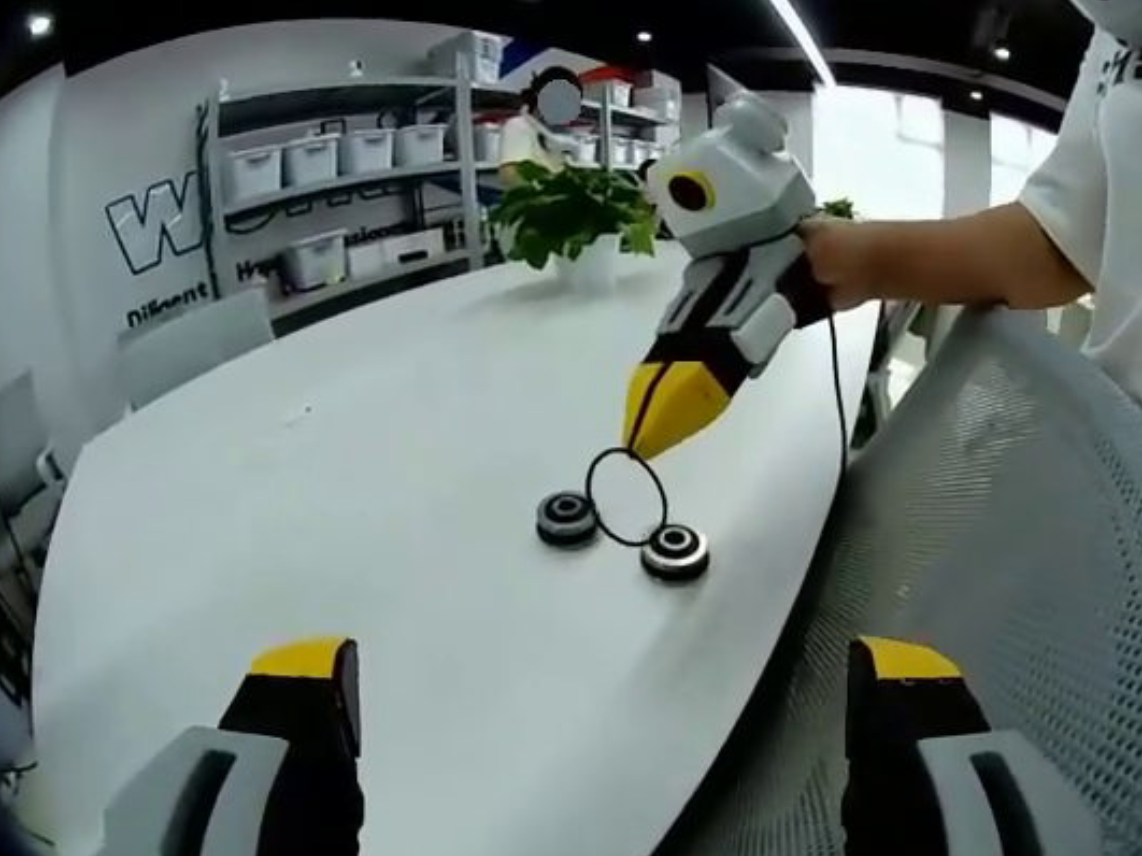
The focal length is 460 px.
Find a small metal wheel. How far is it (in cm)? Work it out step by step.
Location: (676, 558)
Edges: (641, 553), (708, 553)
Size in pixels = 708 - 641 = 67 px
Actual size ~ 4.0 cm
Distance from the camera = focal length * actual size / size in pixels = 460 * 4.0 / 67 = 27.5 cm
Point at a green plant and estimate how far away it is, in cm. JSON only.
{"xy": [566, 209], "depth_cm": 83.9}
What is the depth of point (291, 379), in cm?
62.5
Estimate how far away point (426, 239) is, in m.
2.38
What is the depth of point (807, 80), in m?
3.88
